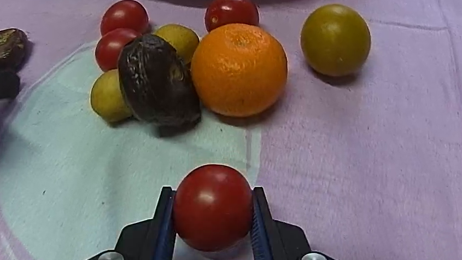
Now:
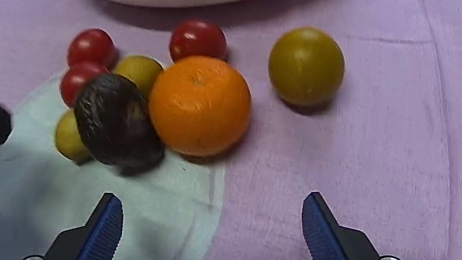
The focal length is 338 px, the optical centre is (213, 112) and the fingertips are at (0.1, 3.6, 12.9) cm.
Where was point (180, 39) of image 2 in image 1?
[217, 10]
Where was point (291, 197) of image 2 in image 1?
[325, 156]
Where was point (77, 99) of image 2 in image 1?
[122, 56]
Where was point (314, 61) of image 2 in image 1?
[345, 33]
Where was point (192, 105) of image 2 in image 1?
[237, 64]
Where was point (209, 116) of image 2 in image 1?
[253, 75]
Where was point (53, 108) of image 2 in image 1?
[84, 75]
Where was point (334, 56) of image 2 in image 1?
[363, 31]
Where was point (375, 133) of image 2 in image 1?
[398, 105]
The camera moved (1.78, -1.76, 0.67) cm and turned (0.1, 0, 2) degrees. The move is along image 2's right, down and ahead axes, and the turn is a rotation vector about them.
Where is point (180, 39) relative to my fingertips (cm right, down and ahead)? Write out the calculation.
Match in image 1: (217, 10)
Lens distortion: small
With the camera's turn undone = (217, 10) rotated by (-0.1, 0, -2) degrees = (213, 11)
Shift in x = 213 - 180 = 33 px
Pixels from centre = 213 - 213 = 0 px
Depth = (focal length * move right - pixels from centre * move ahead) / shift = (338 * 1.78 - 0 * 0.67) / 33 = (601.64 - 0) / 33 = 601.64 / 33 = 18.2 cm
Right of the camera = (x - centre x) * depth / focal length = (180 - 213) * 18.2 / 338 = -1.8 cm
Down from the camera = (y - centre y) * depth / focal length = (39 - 112) * 18.2 / 338 = -3.9 cm
From the fingertips = (right, down, depth) - fingertips = (-1.8, -3.9, 18.2) - (0.1, 3.6, 12.9) = (-1.9, -7.5, 5.3) cm
Is that point where the fingertips would close? no
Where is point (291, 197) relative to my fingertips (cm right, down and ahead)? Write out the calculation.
Match in image 1: (325, 156)
Lens distortion: small
With the camera's turn undone = (325, 156) rotated by (-0.1, 0, -2) degrees = (327, 153)
Shift in y = 153 - 197 = -44 px
Pixels from centre = 153 - 112 = 41 px
Depth = (focal length * move down - pixels from centre * move ahead) / shift = (338 * (-1.76) - 41 * 0.67) / (-44) = (-594.88 - 27.47) / (-44) = -622.35 / (-44) = 14.1 cm
Right of the camera: about 3.4 cm
Down from the camera: about 3.7 cm
From the fingertips = (right, down, depth) - fingertips = (3.4, 3.7, 14.1) - (0.1, 3.6, 12.9) = (3.3, 0.1, 1.2) cm
Is that point where the fingertips would close? maybe
